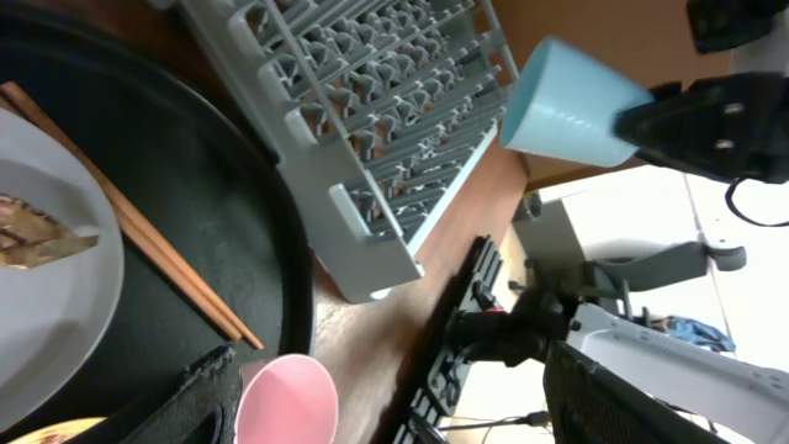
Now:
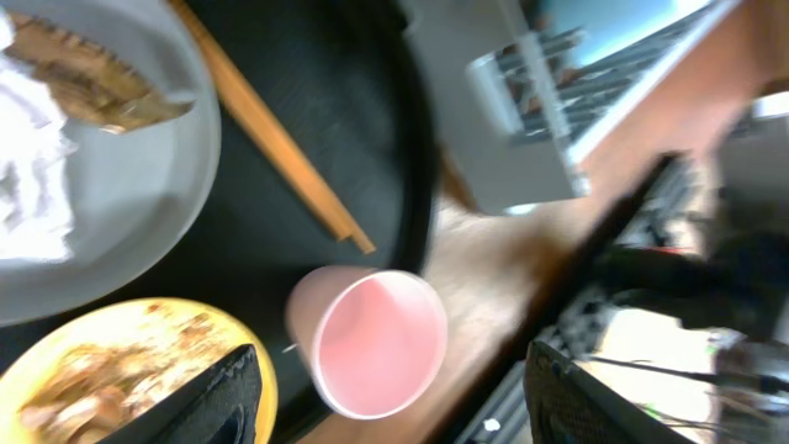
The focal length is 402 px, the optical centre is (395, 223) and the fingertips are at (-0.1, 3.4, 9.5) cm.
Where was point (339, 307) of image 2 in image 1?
[245, 402]
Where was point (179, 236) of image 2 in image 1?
[86, 356]
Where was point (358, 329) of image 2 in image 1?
[260, 422]
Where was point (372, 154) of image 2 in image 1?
[255, 264]
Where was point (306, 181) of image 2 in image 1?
[200, 293]
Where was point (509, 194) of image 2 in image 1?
[370, 281]
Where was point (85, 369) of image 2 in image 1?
out of view
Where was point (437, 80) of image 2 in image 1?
[303, 201]
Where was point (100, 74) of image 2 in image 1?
[6, 221]
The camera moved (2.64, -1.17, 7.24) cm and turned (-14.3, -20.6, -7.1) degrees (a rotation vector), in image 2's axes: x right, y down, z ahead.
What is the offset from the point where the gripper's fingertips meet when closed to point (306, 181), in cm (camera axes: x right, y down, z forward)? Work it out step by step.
Same point in image 1: (200, 293)
Lens distortion: small
Corrected for the turn = (200, 293) rotated by (14.3, 20.6, 7.1) degrees = (358, 176)
Parallax in x = 358 - 306 = 52 px
Pixels from centre = 358 - 395 = -37 px
Depth = (focal length * move right - pixels from centre * move ahead) / parallax = (402 * 2.64 - (-37) * 7.24) / 52 = (1061.28 - (-267.88)) / 52 = 1329.16 / 52 = 25.6 cm
Right of the camera = (x - centre x) * depth / focal length = (306 - 395) * 25.6 / 402 = -5.7 cm
Down from the camera = (y - centre y) * depth / focal length = (181 - 223) * 25.6 / 402 = -2.7 cm
Offset = (right, down, depth) - fingertips = (-5.7, -2.7, 25.6) - (-0.1, 3.4, 9.5) = (-5.6, -6.1, 16.1) cm
If I closed now, would that point be between the fingertips? no
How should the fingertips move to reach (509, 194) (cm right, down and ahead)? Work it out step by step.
Same point in image 1: (370, 281)
Lens distortion: small
Corrected for the turn = (370, 281) rotated by (14.3, 20.6, 7.1) degrees = (517, 185)
Parallax in y = 185 - 194 = -9 px, too small to triangulate
Estimated depth ~ 30.9 cm
Right of the camera = (x - centre x) * depth / focal length = (509 - 395) * 30.9 / 402 = 8.8 cm
Down from the camera = (y - centre y) * depth / focal length = (194 - 223) * 30.9 / 402 = -2.2 cm
Offset = (right, down, depth) - fingertips = (8.8, -2.2, 30.9) - (-0.1, 3.4, 9.5) = (8.9, -5.6, 21.4) cm
If I closed now, would that point be between the fingertips? no
